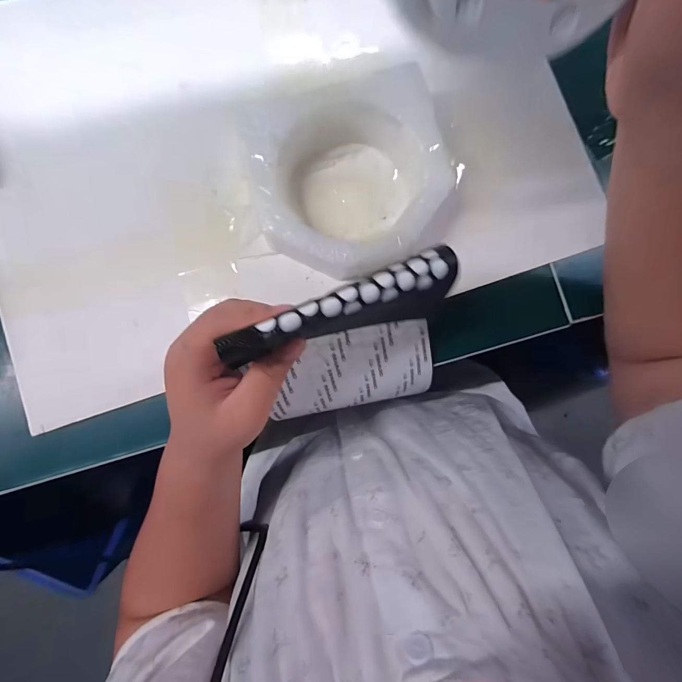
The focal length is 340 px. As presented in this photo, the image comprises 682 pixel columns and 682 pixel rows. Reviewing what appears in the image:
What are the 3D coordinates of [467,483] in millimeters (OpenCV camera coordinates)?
(80, 90, 215)

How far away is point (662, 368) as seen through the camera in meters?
0.23

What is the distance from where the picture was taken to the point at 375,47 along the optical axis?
291mm

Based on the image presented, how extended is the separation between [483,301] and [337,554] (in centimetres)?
26.6

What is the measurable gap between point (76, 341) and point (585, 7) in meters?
0.37

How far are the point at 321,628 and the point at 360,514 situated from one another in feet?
0.21

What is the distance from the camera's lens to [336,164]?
0.29 m

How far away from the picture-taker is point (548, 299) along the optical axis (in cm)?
29.8

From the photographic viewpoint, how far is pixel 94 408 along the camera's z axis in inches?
10.55

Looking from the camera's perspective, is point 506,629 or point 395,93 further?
point 395,93

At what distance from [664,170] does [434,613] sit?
249 mm

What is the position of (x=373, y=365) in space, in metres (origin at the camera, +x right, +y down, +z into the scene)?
(0.024, 0.018, 0.257)

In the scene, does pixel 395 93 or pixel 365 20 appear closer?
pixel 395 93

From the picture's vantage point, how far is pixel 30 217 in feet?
0.91

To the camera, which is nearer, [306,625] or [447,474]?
[306,625]

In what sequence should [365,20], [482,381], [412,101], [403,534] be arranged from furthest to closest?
[482,381]
[365,20]
[412,101]
[403,534]

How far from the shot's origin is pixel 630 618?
14.0 cm

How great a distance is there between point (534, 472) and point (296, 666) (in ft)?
0.58

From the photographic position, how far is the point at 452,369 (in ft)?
1.49

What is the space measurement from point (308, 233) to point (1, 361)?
253mm

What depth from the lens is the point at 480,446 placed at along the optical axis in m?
0.25

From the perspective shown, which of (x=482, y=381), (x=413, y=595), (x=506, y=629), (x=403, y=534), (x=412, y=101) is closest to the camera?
(x=506, y=629)

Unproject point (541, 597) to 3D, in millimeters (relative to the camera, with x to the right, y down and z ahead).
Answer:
(92, 118, 156)
